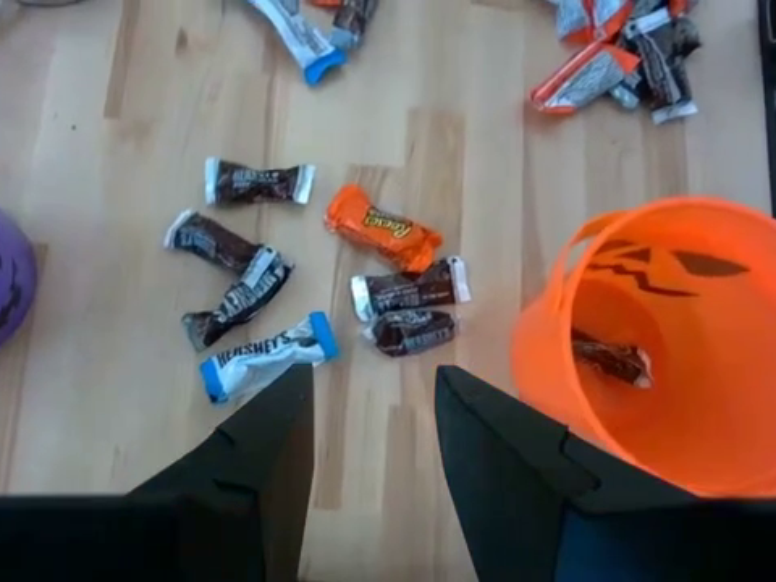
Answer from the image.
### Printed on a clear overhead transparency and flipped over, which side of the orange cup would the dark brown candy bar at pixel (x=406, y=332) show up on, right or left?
right

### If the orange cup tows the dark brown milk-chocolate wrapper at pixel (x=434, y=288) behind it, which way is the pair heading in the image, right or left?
right

